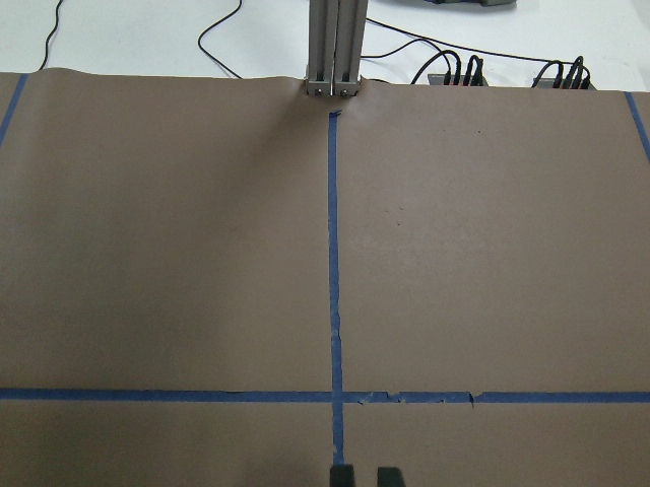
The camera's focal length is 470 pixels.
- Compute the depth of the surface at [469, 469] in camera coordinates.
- 0.41 metres.
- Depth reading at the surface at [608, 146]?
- 0.59 metres.
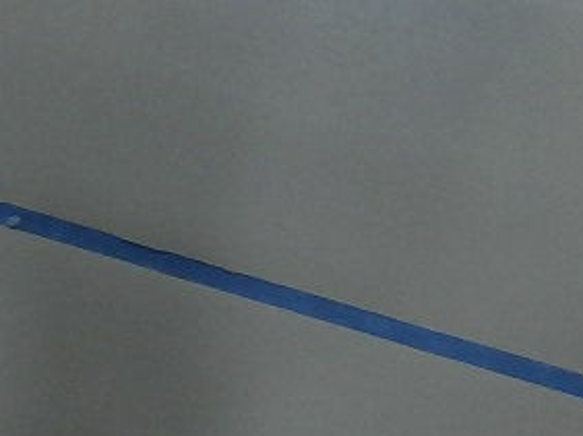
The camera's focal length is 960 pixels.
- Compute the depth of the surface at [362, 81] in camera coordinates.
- 0.43 metres.
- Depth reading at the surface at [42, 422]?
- 0.42 metres.
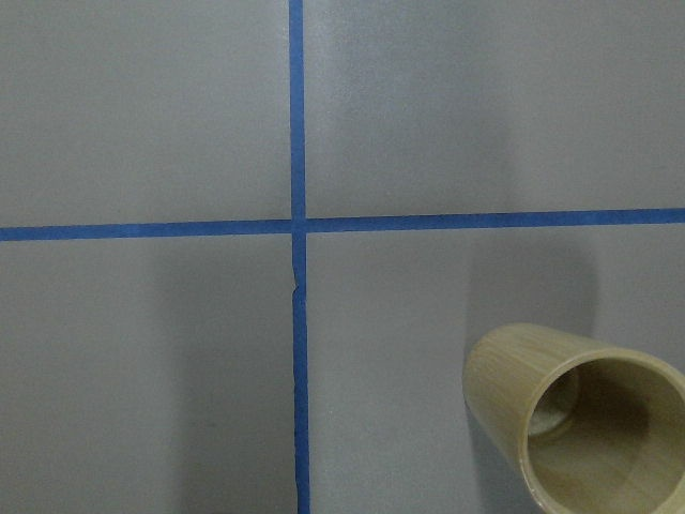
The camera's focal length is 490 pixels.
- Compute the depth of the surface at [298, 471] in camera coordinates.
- 0.35 metres.
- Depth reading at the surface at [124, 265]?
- 0.36 metres.
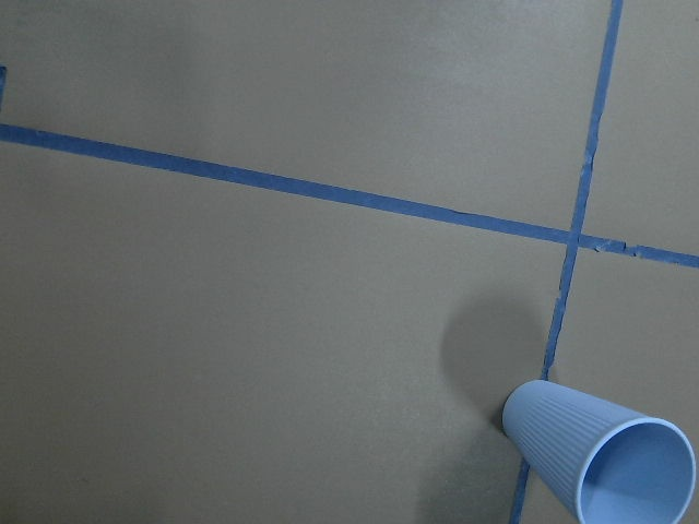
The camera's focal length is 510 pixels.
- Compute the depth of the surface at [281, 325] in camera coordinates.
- 0.35 metres.
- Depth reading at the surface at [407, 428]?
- 0.38 metres.
